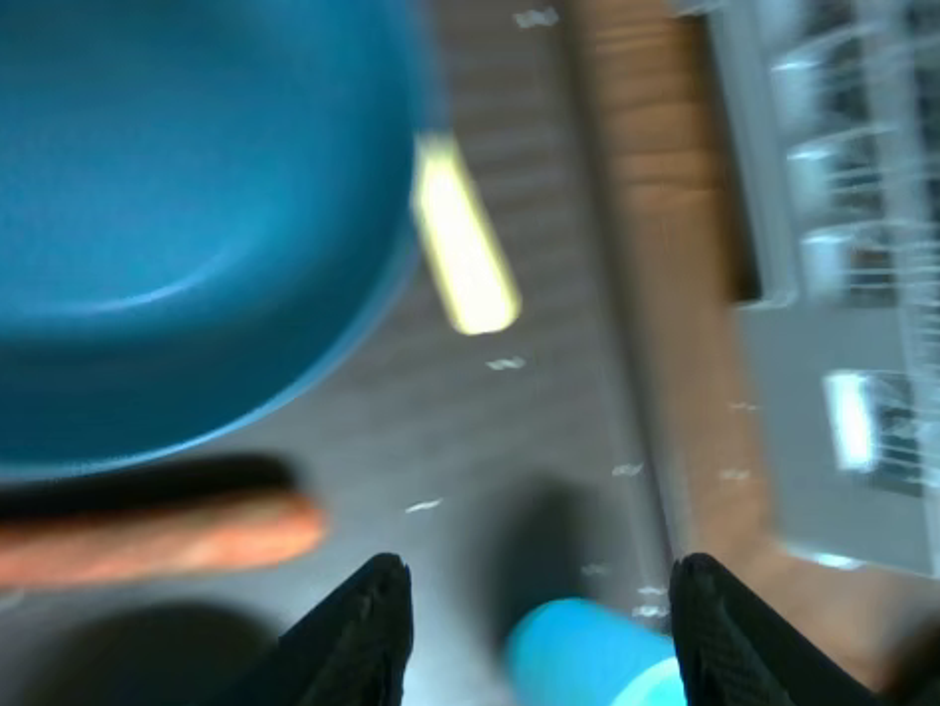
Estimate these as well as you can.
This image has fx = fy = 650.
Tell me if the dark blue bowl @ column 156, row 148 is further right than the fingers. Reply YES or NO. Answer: NO.
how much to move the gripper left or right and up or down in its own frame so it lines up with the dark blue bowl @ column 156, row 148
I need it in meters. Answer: left 0.126, up 0.042
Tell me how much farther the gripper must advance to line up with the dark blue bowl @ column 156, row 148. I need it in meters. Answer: 0.150
